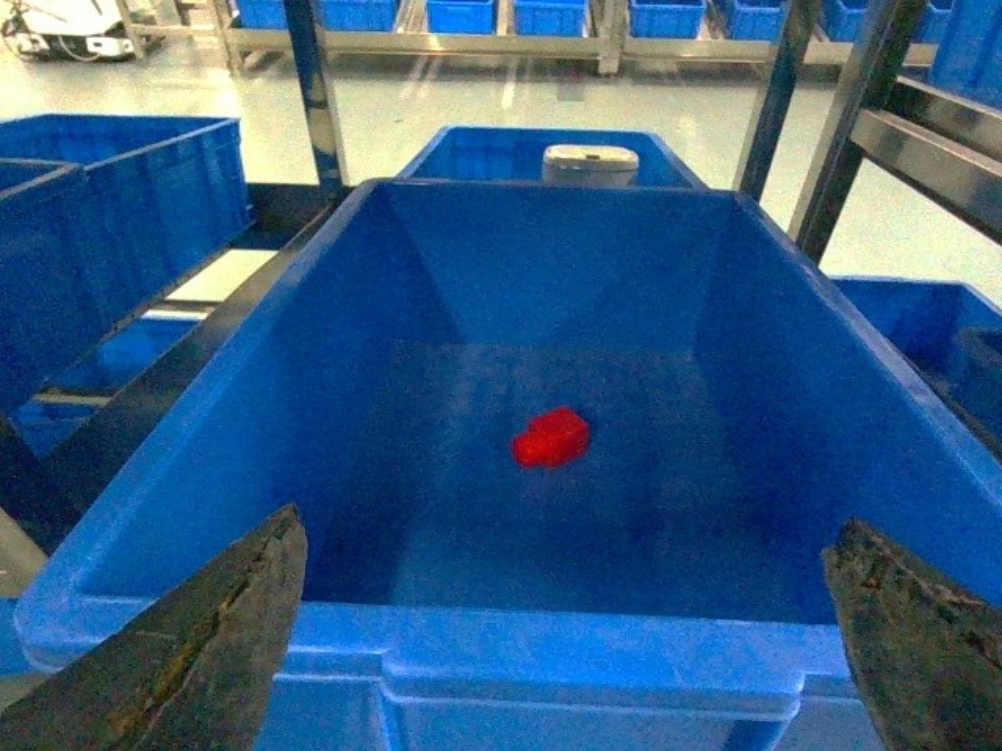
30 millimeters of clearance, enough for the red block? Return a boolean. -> False
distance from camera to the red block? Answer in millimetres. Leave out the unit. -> 493
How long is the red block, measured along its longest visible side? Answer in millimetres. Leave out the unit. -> 67
